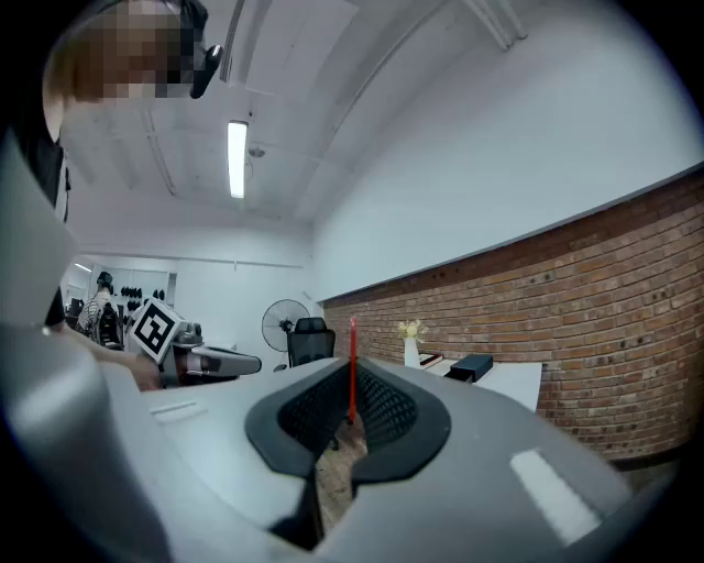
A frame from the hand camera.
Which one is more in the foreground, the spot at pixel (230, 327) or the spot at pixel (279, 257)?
spot at pixel (230, 327)
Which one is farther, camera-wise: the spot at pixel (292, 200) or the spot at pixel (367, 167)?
spot at pixel (292, 200)
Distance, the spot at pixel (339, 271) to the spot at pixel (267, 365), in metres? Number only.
2.03
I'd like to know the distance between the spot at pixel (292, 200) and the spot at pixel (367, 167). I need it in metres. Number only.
1.61
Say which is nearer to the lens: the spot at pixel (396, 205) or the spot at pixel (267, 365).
spot at pixel (396, 205)
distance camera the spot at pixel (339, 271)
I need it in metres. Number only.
2.24
